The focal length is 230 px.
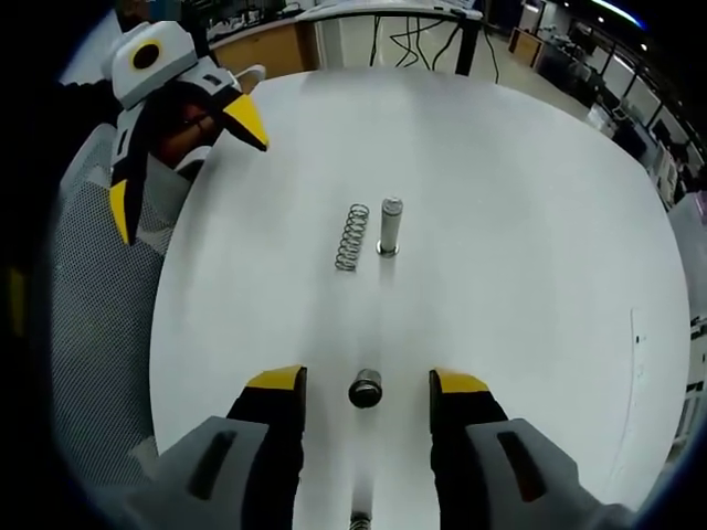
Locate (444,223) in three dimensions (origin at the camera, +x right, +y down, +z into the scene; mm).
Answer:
(68, -39, 186)

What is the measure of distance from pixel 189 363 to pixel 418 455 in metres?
0.199

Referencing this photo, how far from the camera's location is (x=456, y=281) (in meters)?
0.169

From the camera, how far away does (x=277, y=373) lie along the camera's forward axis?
98 mm

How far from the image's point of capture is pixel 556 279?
16.5 cm

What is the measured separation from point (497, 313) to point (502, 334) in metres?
0.017

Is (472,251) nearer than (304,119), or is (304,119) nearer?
(472,251)

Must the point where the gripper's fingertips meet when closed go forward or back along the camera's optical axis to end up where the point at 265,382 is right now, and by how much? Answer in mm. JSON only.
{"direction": "back", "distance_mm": 36}

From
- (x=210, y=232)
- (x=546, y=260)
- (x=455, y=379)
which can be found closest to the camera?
(x=455, y=379)

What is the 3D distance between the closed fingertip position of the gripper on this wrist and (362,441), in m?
0.058

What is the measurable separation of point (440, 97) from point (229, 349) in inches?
15.61

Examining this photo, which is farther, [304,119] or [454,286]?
[304,119]

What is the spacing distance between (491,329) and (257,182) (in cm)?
25.1

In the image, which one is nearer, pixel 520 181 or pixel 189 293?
pixel 189 293

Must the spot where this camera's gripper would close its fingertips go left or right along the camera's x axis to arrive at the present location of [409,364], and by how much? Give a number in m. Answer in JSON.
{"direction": "right", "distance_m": 0.028}

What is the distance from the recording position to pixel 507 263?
0.564 ft

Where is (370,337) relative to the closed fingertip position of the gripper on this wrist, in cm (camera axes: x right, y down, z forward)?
(0.1, -1.5, 3.2)

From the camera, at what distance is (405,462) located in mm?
124

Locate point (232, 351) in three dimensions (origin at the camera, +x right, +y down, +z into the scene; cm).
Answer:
(-10.2, 6.4, 15.5)

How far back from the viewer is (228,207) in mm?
202

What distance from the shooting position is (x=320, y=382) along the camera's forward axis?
0.483ft

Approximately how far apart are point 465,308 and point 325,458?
0.153 m

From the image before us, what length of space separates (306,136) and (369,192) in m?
0.115

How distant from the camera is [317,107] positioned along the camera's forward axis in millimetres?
255

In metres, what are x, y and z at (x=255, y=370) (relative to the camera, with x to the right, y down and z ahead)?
(-0.080, 0.075, 0.150)

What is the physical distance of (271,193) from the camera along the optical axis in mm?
203

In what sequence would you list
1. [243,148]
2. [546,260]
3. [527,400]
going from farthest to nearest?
[243,148] → [546,260] → [527,400]
